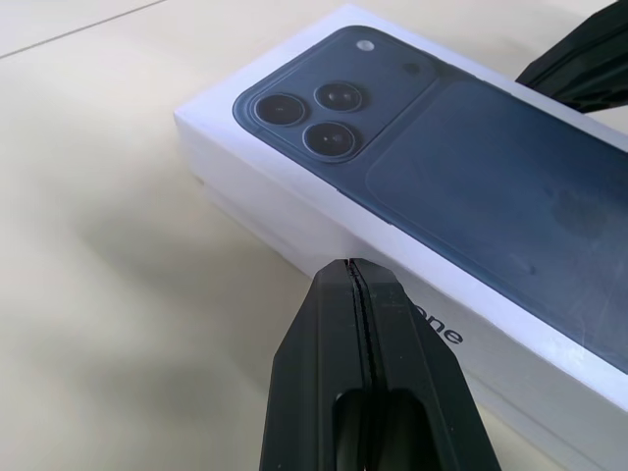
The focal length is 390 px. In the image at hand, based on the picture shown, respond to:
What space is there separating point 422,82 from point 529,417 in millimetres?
102

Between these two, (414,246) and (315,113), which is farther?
(315,113)

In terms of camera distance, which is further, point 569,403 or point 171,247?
point 171,247

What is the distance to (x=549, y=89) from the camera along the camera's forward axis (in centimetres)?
15.3

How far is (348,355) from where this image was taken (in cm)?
6.1

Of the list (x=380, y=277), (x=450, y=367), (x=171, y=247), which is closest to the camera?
(x=450, y=367)

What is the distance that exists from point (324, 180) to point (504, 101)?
0.239 ft

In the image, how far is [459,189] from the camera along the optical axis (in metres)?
0.104

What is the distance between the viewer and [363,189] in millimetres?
100

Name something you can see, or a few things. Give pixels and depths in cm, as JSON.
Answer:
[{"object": "white box", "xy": [257, 228], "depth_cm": 12.7}]

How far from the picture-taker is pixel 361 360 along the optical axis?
0.200 ft

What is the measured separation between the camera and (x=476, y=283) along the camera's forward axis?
87mm

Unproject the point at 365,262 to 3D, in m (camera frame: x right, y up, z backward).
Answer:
(0.012, -0.006, -0.093)

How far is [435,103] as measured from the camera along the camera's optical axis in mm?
121

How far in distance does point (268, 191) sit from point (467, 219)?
5.2 cm

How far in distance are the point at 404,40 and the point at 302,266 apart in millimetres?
89

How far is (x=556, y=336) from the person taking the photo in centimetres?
8.3

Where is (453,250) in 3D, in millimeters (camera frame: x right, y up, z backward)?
(33, -3, -92)
